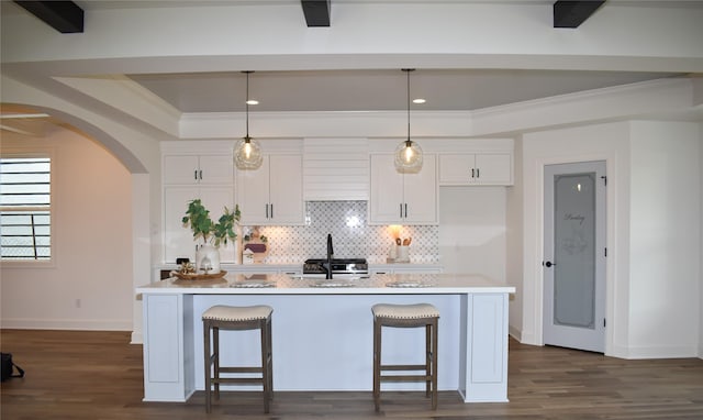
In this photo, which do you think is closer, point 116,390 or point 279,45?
point 279,45

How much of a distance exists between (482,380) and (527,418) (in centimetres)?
41

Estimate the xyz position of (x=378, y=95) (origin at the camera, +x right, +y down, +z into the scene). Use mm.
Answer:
(284, -1213, 4625)

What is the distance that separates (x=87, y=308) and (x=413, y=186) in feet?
15.3

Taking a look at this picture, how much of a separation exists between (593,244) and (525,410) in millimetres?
2302

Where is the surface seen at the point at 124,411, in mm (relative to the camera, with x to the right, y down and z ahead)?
(-1741, 1547, 3359)

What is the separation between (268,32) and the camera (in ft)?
9.02

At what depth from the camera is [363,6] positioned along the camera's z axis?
272cm

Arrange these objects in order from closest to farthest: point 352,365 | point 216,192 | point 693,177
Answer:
point 352,365, point 693,177, point 216,192

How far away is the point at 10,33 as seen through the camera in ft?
9.45

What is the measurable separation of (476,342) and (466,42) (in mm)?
2253

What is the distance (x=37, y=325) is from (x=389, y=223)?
4958 millimetres

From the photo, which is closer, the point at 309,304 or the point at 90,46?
the point at 90,46

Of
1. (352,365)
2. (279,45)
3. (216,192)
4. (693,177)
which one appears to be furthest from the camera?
(216,192)

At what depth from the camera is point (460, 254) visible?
5.98 meters

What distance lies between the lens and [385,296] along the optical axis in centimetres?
373

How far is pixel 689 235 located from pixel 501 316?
2.71m

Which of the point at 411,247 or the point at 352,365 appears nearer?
the point at 352,365

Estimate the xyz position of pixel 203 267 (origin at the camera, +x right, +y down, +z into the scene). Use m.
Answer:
(-1.30, 0.51, 3.85)

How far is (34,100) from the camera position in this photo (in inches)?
136

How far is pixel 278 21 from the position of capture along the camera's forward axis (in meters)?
2.74

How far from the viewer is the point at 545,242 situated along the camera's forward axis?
5121 mm

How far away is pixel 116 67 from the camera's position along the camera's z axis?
297 cm
